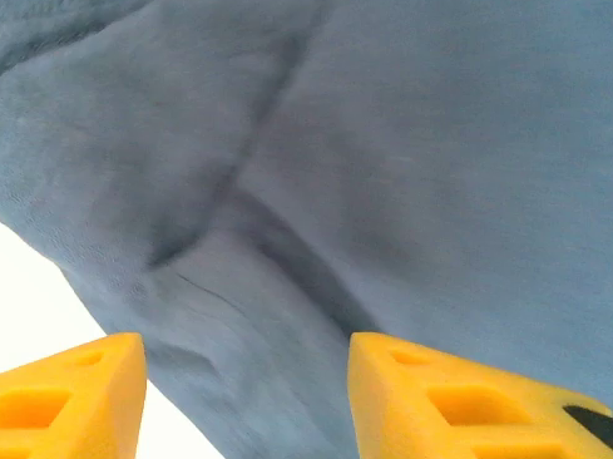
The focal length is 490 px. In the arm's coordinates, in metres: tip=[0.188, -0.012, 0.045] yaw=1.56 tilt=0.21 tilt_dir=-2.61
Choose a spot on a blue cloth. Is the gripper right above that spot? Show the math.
Blue cloth: pixel (292, 109)
Where the gripper would land: (258, 283)
Gap right in the image ≈ 0.008 m
Gap up in the image ≈ 0.043 m
Image right, in the arm's axes = (cos(yaw), sin(yaw)) = (cos(1.56), sin(1.56)) = (0.011, 1.000)
Image up, in the arm's axes = (-sin(yaw), cos(yaw)) = (-1.000, 0.011)
Move = gap right × image right + gap up × image up = 0.008 × (0.011, 1.000) + 0.043 × (-1.000, 0.011) = (-0.043, 0.008) m
Goal = tip + move = (0.188, -0.012) + (-0.043, 0.008) = (0.145, -0.004) m
Length of the move = √((-0.043)² + 0.008²) = 0.044 m
Lined up (within 0.02 m)? 0.044 ≥ 0.02, so no
